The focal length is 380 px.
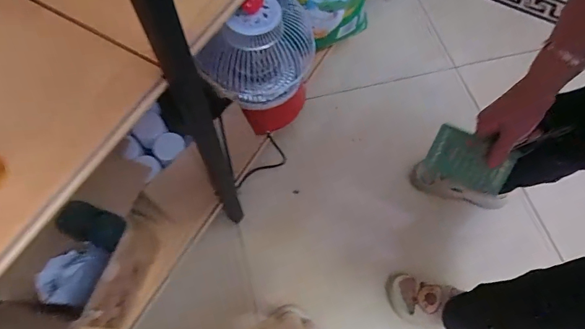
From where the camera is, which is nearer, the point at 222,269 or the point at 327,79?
the point at 222,269

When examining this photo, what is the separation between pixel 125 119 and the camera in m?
0.463

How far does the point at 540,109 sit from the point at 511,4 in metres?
1.173

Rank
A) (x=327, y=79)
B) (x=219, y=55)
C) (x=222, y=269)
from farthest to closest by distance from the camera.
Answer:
(x=327, y=79), (x=222, y=269), (x=219, y=55)

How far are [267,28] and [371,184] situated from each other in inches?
22.19

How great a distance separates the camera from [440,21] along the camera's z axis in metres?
1.418

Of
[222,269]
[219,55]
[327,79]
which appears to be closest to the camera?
[219,55]

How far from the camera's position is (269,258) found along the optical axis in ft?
3.360

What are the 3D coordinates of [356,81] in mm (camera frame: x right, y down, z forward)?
(233, -302, 1392)

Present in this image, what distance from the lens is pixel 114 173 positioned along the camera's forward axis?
2.385 ft

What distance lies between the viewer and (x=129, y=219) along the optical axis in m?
0.728

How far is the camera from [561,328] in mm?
529

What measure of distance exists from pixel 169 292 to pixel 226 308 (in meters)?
0.141

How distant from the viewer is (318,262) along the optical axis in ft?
3.413

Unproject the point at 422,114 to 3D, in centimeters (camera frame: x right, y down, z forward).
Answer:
(40.3, -15.4, 118.4)

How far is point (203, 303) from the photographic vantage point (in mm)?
910

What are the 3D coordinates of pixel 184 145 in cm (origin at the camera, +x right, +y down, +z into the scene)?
(-22.0, -4.0, 77.6)

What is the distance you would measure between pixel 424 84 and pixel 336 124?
1.031 feet

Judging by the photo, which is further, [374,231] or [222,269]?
[374,231]

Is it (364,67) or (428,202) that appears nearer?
(428,202)

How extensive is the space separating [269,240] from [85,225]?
19.00 inches

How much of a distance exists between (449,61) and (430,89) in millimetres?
298

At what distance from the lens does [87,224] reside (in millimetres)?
685
